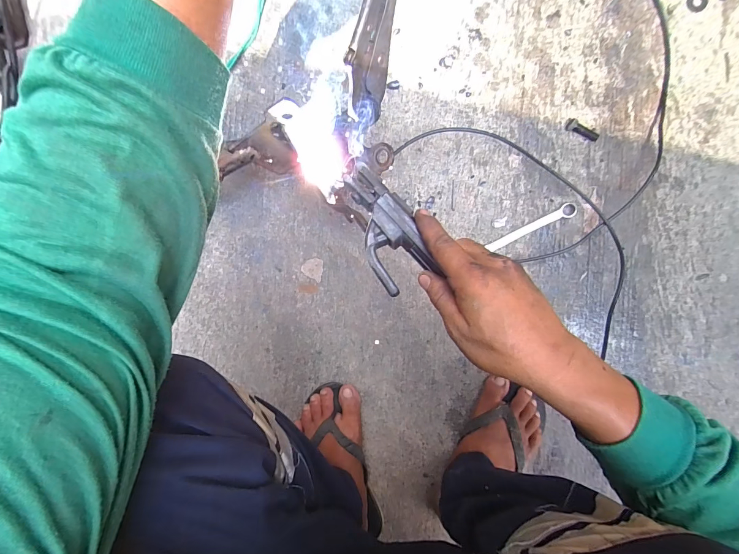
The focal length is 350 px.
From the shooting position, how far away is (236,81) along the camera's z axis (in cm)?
53.0

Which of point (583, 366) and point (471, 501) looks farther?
point (471, 501)

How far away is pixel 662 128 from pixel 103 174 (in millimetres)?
679

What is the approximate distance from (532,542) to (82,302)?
30.1 cm

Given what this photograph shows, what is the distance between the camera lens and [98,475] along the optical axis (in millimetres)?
145

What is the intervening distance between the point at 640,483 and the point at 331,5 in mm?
666

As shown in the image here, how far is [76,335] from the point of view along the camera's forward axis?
15.4cm

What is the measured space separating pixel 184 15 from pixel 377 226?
190 millimetres

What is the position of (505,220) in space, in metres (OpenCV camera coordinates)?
(0.203, -0.084, 0.518)

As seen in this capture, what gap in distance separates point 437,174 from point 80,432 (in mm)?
490

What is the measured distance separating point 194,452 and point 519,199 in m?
0.504

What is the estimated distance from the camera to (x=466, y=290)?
0.838 feet

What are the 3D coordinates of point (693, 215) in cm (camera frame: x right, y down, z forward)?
(48.3, -9.2, 51.6)

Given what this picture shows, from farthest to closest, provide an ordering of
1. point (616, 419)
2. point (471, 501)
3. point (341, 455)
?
point (341, 455) → point (471, 501) → point (616, 419)

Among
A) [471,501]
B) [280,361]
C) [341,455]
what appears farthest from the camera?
[280,361]

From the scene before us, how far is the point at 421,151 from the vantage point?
20.48 inches

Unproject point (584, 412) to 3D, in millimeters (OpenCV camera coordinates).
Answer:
(147, 92, 237)

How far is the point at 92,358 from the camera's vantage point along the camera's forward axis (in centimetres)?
15.5

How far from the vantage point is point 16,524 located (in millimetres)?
118

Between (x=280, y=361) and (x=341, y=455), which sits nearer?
(x=341, y=455)

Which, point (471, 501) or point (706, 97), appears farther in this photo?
point (706, 97)

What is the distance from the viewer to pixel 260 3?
20.64 inches

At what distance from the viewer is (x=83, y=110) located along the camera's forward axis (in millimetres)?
160
